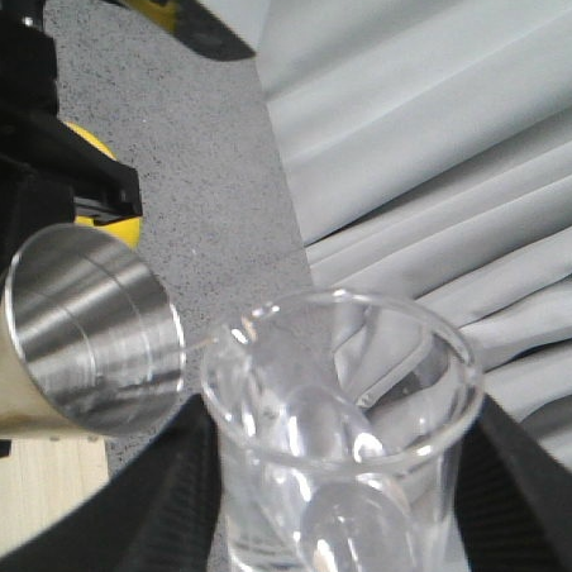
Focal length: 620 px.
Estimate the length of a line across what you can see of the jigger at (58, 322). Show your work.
Real size: about 4.1 cm
Edges: (56, 225), (61, 434)
Size in the image = sqrt((61 - 56)^2 + (434 - 225)^2) = 209 px
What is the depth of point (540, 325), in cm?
52.5
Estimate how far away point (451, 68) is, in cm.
64.7
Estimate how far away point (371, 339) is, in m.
0.128
